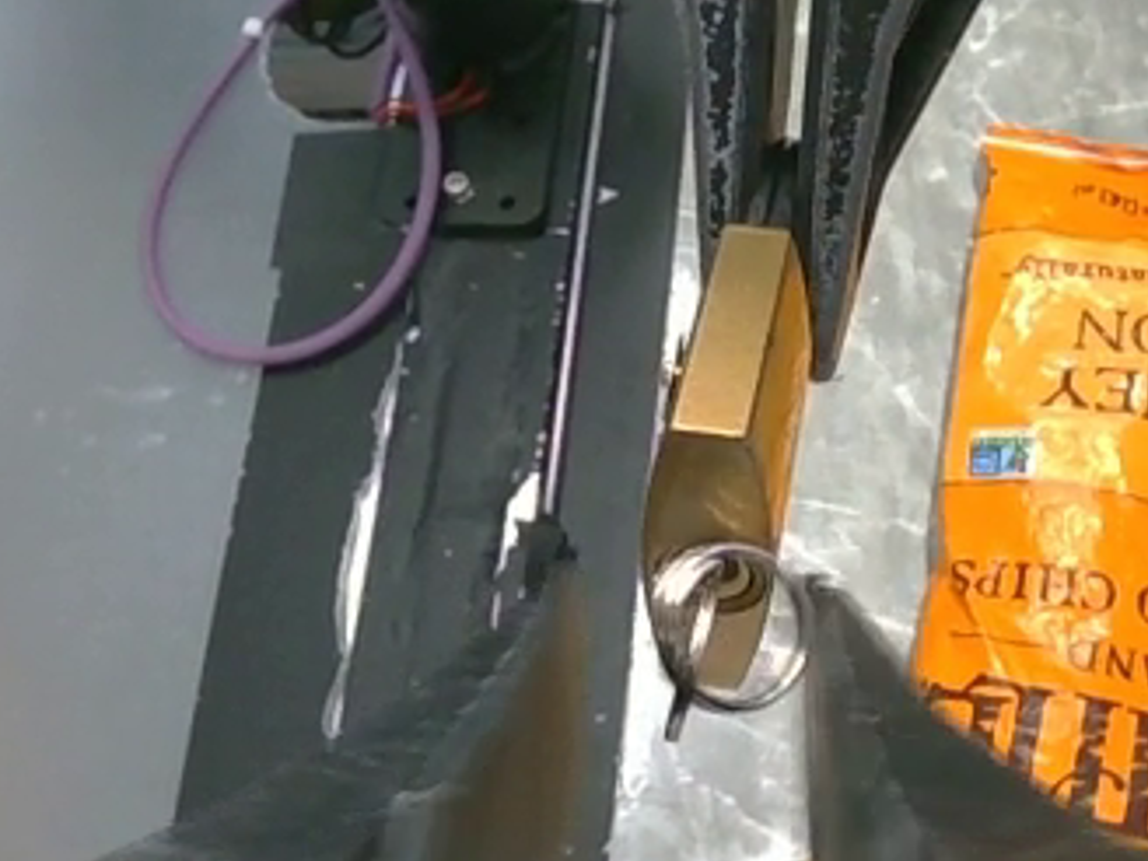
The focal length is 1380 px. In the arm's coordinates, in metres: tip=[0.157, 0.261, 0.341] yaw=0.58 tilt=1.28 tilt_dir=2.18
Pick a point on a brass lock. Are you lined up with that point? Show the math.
Brass lock: at (743, 379)
Going straight down, the gripper lands at: (683, 621)
Gap right in the picture ~ 0.009 m
Gap up in the picture ~ 0.014 m
Picture right, in the arm's axes = (cos(yaw), sin(yaw)) = (cos(0.58), sin(0.58)) = (0.836, 0.548)
Picture up, in the arm's axes = (-sin(yaw), cos(yaw)) = (-0.548, 0.836)
Move = gap right * picture right + gap up * picture up = 0.009 * (0.836, 0.548) + 0.014 * (-0.548, 0.836) = (0.000, 0.017) m
New position = tip + move = (0.157, 0.261) + (0.000, 0.017) = (0.157, 0.278) m
Length of the move = sqrt(0.000**2 + 0.017**2) = 0.017 m
Lined up (within 0.02 m)? 0.017 < 0.02, so yes
